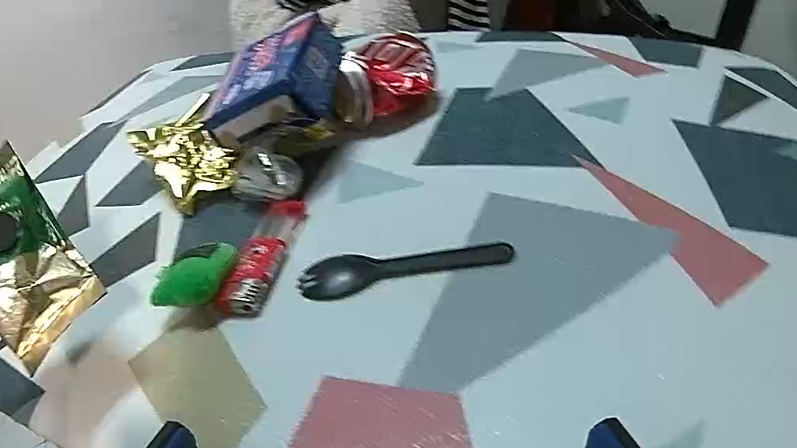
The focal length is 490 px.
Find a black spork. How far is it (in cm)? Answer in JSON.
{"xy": [404, 268], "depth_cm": 22.9}
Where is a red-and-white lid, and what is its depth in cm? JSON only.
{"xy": [400, 75], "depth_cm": 35.1}
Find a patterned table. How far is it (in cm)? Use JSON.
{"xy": [550, 260], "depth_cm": 22.0}
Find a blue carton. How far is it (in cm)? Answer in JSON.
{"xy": [278, 79], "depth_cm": 26.6}
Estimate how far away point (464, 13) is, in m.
0.710
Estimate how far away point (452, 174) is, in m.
0.289
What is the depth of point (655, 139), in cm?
29.3
